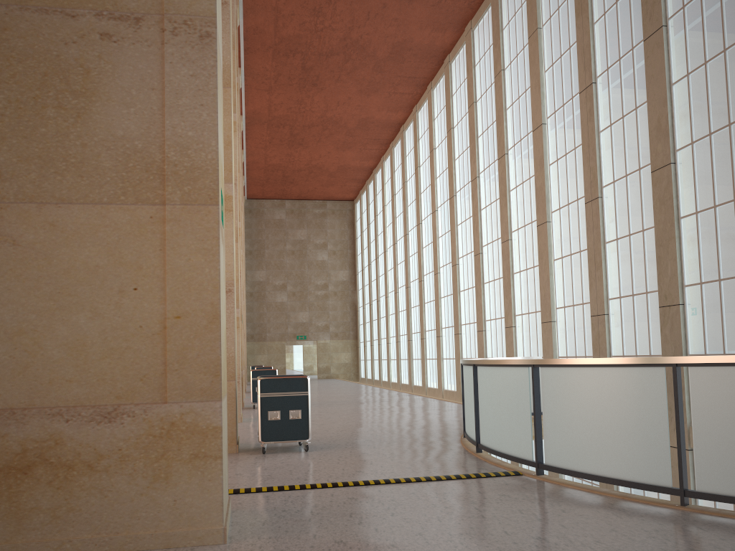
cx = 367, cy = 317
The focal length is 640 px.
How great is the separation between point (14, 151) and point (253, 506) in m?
4.91

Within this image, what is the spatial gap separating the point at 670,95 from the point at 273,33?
20.2m

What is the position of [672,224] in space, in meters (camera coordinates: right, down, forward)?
(7.51, -2.29, 15.66)

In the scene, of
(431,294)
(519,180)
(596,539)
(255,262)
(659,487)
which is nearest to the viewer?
(596,539)

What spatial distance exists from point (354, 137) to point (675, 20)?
100 feet

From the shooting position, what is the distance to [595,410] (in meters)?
8.51

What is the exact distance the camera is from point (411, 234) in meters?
41.1

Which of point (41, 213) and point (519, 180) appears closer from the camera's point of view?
point (41, 213)

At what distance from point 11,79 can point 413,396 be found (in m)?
25.0

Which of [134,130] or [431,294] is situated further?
[431,294]

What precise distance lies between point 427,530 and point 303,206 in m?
56.5

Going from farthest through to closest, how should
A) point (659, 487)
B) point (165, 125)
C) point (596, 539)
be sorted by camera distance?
point (659, 487)
point (165, 125)
point (596, 539)

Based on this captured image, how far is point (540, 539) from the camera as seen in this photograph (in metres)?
6.35

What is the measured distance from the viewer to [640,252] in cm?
1718

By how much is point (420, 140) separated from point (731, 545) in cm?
3508

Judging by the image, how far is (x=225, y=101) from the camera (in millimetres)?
13448

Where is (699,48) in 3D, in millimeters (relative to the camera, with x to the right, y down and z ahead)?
(7752, -6278, 14833)

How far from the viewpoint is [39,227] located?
643 cm

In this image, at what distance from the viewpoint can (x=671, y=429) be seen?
1581 cm

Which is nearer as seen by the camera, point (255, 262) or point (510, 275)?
point (510, 275)

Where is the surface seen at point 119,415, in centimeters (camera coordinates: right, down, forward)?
(-251, 100, 642)

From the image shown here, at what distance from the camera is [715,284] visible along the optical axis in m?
14.5

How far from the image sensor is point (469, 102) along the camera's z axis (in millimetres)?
29764
